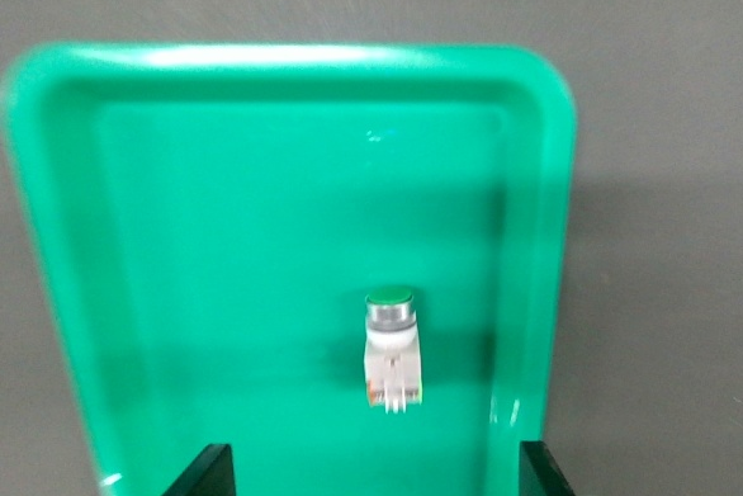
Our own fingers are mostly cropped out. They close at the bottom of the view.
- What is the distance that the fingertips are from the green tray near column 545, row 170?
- 16.0 centimetres.
